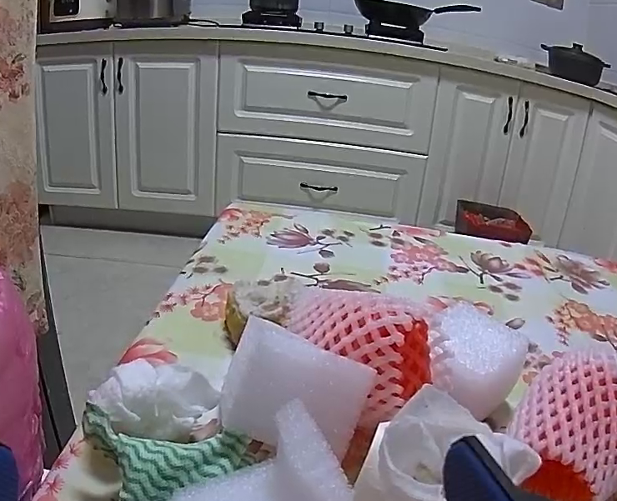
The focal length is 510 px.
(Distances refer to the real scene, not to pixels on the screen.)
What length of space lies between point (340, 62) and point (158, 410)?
1.573 meters

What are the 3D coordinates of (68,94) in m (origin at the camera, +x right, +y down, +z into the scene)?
(-0.861, -0.599, 1.696)

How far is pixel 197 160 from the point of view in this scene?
5.896 ft

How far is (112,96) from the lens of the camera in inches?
67.00

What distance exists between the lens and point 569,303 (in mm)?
484

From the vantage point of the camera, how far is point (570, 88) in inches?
62.77

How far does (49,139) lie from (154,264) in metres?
0.667

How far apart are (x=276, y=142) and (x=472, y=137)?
0.686 m

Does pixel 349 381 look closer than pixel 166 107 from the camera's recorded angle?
Yes

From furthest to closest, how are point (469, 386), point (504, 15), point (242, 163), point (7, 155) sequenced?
point (504, 15) → point (242, 163) → point (7, 155) → point (469, 386)

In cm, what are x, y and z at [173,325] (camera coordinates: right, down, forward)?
(-10.2, 5.6, 37.6)

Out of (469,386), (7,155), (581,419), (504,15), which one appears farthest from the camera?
(504,15)

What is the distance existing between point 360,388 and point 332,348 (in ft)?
0.105

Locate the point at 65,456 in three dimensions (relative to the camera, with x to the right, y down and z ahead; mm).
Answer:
(-134, 114, 247)

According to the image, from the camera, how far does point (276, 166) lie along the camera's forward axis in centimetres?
179.5

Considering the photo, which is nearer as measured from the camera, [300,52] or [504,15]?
[300,52]

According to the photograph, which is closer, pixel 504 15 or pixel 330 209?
pixel 330 209

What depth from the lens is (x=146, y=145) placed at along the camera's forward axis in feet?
5.838

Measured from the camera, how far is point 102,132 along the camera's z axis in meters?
1.763

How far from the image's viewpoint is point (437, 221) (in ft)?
6.038

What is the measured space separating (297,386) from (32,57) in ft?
1.862

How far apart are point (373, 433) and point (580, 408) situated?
0.386ft

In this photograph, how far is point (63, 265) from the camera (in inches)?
65.58
